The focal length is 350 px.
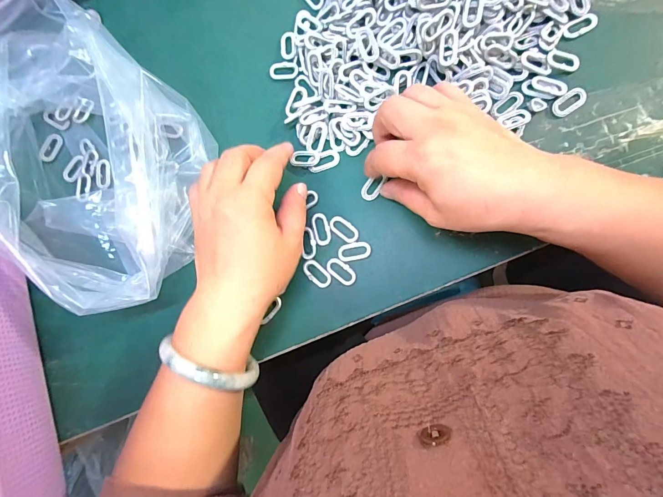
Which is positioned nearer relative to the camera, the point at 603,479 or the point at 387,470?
the point at 603,479

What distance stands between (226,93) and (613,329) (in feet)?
1.058

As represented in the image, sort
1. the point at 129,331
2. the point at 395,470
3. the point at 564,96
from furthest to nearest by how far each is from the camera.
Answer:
1. the point at 129,331
2. the point at 564,96
3. the point at 395,470

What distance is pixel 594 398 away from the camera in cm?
12.8

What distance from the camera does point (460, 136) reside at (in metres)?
0.207

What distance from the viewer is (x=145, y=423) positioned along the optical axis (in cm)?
22.4

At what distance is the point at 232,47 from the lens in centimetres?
31.9

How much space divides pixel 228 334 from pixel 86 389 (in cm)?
18.8

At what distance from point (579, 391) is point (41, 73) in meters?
0.459

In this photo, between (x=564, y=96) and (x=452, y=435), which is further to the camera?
(x=564, y=96)

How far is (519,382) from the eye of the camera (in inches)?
5.86

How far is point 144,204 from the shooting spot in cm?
26.1

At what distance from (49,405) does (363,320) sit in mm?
278

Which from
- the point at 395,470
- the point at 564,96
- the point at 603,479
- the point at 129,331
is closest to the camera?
the point at 603,479

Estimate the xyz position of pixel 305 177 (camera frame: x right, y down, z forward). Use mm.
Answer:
(-22, -60, 294)

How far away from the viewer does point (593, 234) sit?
197 millimetres

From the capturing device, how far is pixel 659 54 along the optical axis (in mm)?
267

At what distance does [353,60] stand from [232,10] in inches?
5.37

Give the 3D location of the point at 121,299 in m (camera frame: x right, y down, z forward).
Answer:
(-0.164, 0.040, 0.272)

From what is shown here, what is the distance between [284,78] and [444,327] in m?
0.244

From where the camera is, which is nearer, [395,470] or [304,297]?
[395,470]

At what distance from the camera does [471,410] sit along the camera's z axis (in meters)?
0.151

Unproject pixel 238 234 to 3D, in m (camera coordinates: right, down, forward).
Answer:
(-0.058, -0.009, 0.216)
